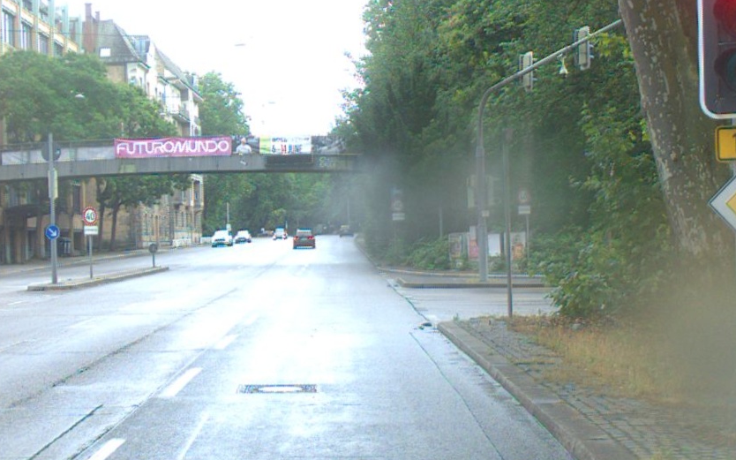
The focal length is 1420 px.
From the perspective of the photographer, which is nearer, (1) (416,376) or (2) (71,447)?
(2) (71,447)

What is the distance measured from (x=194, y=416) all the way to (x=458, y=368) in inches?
183

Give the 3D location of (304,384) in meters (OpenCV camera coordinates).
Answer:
(-0.67, 1.54, 14.96)

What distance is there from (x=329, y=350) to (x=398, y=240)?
44.0 meters

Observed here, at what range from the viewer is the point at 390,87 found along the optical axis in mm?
65203

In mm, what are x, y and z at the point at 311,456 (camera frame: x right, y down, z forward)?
(-394, 1525, 10037)

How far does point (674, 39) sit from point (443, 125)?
134 feet

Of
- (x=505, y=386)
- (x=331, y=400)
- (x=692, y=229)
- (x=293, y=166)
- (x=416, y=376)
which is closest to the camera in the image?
(x=331, y=400)

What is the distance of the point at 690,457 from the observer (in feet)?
28.9

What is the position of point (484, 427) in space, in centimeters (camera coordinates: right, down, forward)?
(93, 150, 1134)

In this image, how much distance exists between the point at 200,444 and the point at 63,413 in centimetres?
251

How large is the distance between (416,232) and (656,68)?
40009 mm

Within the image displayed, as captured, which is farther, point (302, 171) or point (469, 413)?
point (302, 171)

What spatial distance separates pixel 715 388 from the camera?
41.9 ft

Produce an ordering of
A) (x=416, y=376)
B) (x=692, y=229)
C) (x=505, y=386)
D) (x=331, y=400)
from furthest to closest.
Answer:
(x=692, y=229)
(x=416, y=376)
(x=505, y=386)
(x=331, y=400)

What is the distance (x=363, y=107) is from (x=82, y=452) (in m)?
61.5

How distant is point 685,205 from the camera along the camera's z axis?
73.5 feet

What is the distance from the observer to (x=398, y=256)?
62.6 meters

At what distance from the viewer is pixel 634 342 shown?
679 inches

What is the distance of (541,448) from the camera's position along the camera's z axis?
1032 centimetres

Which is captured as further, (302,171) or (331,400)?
(302,171)

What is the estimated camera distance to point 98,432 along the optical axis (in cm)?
1135

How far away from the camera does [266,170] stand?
76.3 meters
